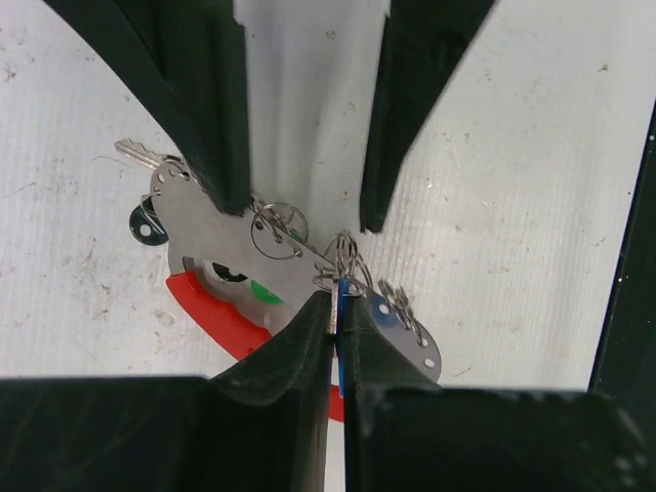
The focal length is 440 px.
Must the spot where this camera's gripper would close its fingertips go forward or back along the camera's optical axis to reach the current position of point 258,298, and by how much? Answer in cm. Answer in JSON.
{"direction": "forward", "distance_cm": 7.8}

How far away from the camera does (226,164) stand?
15.2 cm

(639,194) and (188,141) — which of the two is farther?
(639,194)

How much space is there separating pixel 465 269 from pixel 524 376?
0.262ft

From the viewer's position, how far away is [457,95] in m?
0.237

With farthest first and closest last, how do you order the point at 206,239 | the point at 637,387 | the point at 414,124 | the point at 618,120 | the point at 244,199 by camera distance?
the point at 637,387, the point at 618,120, the point at 206,239, the point at 244,199, the point at 414,124

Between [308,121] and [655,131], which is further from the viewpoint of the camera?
[655,131]

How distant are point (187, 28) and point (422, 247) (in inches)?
6.57

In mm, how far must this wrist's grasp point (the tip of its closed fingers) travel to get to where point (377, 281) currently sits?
100

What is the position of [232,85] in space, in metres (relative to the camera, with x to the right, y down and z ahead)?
(-0.032, -0.053, 0.150)

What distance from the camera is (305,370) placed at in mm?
83

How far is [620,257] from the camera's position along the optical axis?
26.1 centimetres

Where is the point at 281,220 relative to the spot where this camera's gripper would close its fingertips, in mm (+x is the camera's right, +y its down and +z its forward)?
(-28, -32, 85)

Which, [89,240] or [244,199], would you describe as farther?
[89,240]

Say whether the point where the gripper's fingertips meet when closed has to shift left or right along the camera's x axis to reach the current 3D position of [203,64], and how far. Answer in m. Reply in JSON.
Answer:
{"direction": "left", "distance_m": 0.040}

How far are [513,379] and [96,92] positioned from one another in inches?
10.89

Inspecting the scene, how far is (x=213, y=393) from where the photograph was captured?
0.039 m

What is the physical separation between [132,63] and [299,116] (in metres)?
0.126

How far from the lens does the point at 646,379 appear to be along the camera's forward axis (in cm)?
27.2

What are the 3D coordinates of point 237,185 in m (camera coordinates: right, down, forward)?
(-0.032, -0.022, 0.163)

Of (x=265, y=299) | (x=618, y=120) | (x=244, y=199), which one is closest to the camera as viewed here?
(x=244, y=199)

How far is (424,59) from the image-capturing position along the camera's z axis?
98mm

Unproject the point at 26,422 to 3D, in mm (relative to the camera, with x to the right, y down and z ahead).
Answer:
(-21, 13, 32)

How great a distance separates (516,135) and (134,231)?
211 mm

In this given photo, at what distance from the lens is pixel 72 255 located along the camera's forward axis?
0.751ft

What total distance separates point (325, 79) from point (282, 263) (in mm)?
102

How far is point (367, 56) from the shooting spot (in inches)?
9.05
